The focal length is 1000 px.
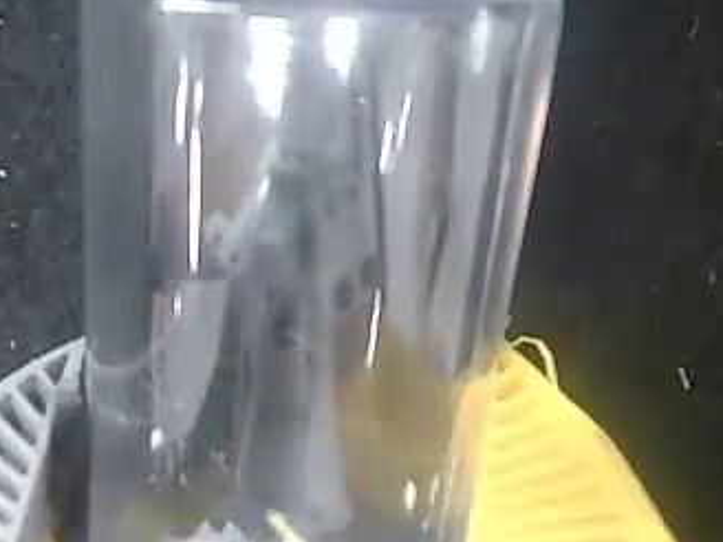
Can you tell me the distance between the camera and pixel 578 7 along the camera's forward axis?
0.14m

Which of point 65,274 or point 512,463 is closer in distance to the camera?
point 512,463

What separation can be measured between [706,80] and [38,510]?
10.1cm

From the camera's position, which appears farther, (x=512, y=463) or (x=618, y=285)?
(x=618, y=285)

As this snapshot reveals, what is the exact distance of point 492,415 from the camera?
11.5 centimetres

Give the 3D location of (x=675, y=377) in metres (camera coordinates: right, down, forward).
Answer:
(0.044, 0.015, 0.150)

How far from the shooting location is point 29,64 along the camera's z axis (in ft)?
0.41

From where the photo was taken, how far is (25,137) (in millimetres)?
128

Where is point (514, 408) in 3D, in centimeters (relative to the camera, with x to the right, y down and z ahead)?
(1.7, 1.5, 11.7)

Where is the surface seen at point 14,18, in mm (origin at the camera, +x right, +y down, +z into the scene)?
(-45, -33, 124)

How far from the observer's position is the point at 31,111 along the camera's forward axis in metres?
0.13

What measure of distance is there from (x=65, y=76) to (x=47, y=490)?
55mm

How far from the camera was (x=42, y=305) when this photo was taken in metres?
0.13

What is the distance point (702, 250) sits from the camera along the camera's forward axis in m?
0.15

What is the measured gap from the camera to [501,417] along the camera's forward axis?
0.380ft

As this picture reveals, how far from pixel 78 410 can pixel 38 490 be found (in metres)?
0.01

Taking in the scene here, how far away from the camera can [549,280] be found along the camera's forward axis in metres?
0.14

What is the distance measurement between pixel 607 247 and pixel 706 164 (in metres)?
0.02

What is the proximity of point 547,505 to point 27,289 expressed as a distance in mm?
73
